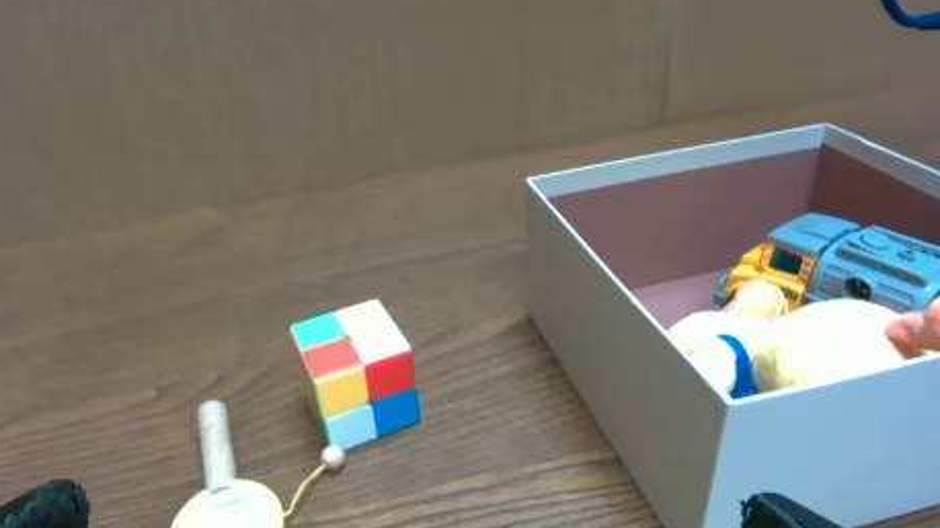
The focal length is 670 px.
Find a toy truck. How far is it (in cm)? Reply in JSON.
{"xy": [828, 257], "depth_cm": 32.3}
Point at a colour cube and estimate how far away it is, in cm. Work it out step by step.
Location: (354, 348)
Opposite edges: (339, 311), (380, 436)
Apparent span = sqrt((380 - 339)**2 + (436 - 311)**2) = 132 px
Actual span ~ 6.7 cm
Distance = focal length * actual span / apparent span = 670 * 6.7 / 132 = 34.0 cm
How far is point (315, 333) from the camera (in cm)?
33.7
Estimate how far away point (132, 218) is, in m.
0.591
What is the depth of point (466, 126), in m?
0.612
